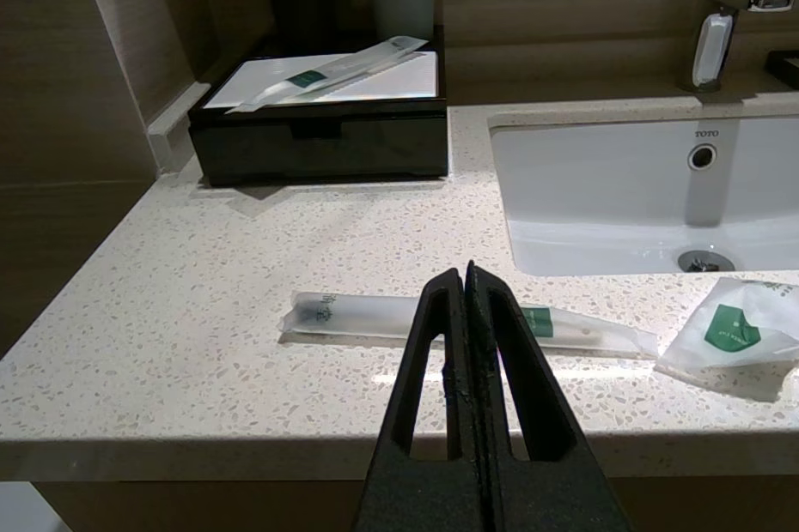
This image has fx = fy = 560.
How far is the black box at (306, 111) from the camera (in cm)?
45.8
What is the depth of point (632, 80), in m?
0.642
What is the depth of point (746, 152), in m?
0.610
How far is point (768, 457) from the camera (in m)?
0.278
